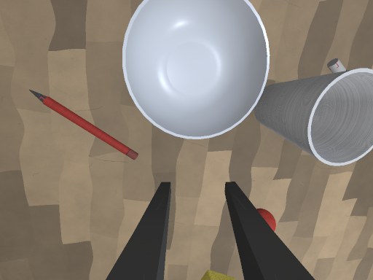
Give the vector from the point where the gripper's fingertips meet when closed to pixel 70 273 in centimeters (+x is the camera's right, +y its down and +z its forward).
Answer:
(-18.5, 16.4, 13.6)

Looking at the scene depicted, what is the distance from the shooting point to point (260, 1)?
0.24 m

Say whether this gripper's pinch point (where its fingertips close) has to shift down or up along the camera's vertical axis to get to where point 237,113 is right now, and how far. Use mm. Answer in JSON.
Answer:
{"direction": "up", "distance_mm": 69}

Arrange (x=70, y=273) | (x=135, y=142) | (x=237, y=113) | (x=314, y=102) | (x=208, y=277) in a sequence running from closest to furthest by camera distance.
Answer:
1. (x=314, y=102)
2. (x=237, y=113)
3. (x=135, y=142)
4. (x=70, y=273)
5. (x=208, y=277)

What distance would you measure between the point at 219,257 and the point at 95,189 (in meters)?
0.24

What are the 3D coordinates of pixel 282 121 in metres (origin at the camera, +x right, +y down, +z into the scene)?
(0.102, -0.020, 0.206)

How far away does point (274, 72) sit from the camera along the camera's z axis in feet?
0.88

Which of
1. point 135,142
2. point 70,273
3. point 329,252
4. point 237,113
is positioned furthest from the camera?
point 329,252

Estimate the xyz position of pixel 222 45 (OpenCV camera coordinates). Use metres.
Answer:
(0.044, -0.115, 0.237)

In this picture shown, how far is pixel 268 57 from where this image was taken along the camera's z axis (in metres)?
0.21

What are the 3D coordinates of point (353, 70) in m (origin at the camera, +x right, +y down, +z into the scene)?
(0.138, -0.057, 0.161)

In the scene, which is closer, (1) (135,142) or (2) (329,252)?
(1) (135,142)

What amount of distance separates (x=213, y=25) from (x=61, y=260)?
1.245ft

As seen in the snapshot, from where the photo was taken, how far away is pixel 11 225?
0.26 meters

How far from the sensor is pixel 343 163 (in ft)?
0.61

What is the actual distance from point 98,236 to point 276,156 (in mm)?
296

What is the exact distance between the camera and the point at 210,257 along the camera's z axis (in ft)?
1.12

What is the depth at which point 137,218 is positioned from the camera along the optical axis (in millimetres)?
290

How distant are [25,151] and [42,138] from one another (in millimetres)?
26

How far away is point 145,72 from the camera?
22.2 centimetres

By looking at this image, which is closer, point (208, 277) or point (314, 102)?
point (314, 102)

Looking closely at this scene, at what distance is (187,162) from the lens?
0.28 m

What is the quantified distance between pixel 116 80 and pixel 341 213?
45.8cm

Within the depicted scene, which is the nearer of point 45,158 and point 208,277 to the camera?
point 45,158

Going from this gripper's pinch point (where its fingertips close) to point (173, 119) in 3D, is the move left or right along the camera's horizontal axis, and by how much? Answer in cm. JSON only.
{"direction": "left", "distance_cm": 2.5}

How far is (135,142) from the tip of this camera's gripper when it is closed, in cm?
13.0

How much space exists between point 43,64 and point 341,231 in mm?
563
